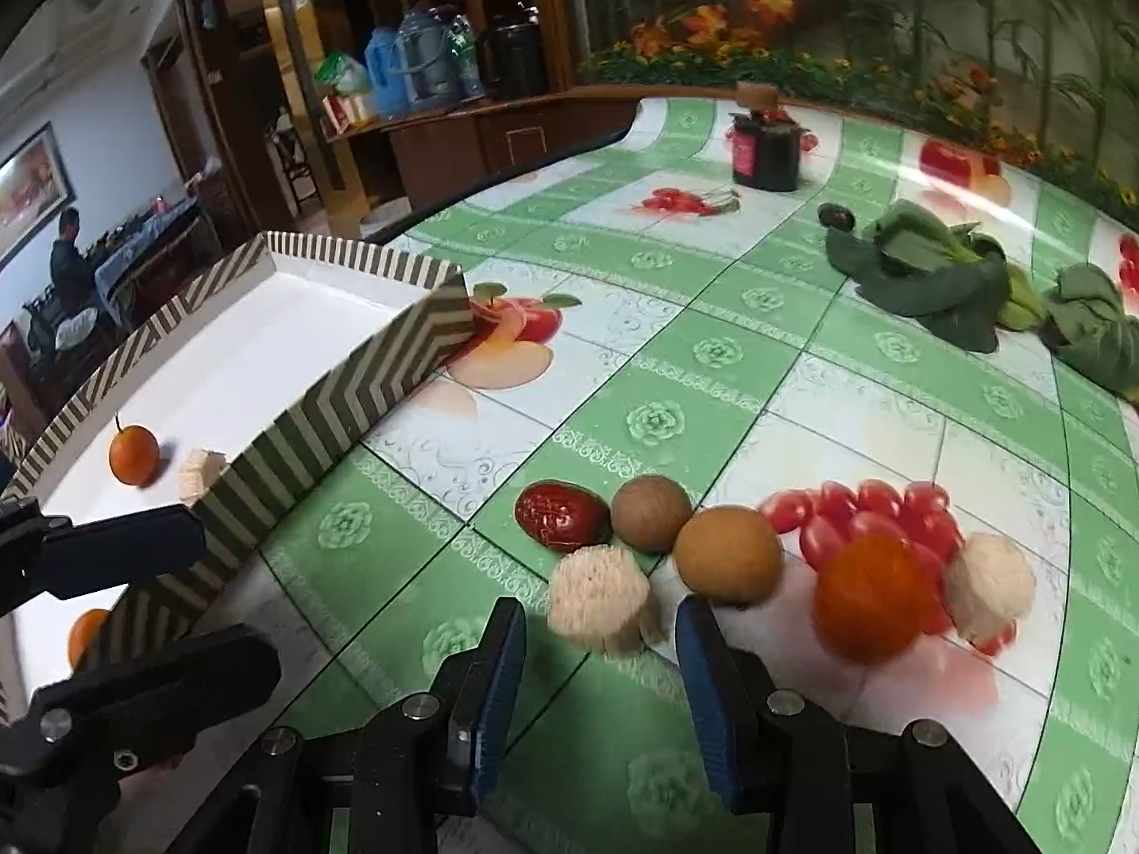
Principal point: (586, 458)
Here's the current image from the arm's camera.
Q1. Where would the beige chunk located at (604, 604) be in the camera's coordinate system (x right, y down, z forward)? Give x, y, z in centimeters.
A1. (0.3, 2.7, 11.6)

